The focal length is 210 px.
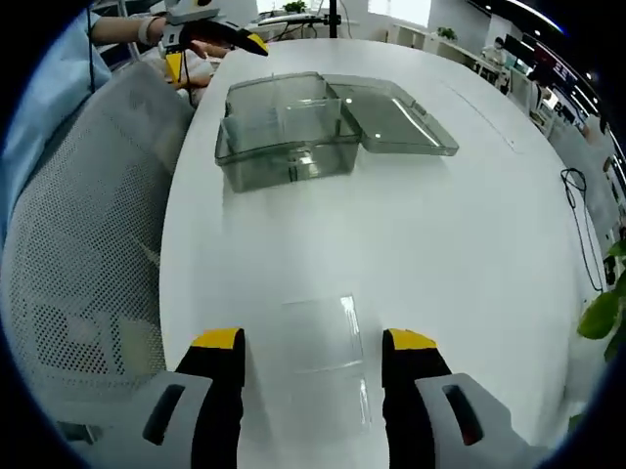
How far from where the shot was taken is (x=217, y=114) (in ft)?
0.802

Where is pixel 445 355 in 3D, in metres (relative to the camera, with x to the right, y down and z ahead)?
(0.099, 0.087, 0.114)

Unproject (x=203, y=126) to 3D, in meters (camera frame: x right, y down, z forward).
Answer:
(-0.156, -0.161, 0.233)

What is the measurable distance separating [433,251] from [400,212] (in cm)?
4.4

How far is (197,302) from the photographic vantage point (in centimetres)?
13.5

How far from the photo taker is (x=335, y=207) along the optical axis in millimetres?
168

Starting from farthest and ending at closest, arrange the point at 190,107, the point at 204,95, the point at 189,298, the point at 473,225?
the point at 204,95
the point at 190,107
the point at 473,225
the point at 189,298

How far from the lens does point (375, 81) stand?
8.86 inches

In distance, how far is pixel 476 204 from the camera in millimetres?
171

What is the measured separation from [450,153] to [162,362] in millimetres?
333

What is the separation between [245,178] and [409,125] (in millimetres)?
183

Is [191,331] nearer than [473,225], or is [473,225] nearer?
[191,331]

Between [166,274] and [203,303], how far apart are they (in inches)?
1.90

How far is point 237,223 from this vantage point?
16.3 centimetres

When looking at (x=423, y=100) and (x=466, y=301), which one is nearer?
(x=466, y=301)

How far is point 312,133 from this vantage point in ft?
0.615

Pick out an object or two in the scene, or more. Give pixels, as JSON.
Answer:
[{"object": "flat clear divider", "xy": [318, 337]}, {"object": "mesh chair", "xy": [89, 245]}]

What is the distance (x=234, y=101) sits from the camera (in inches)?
8.17
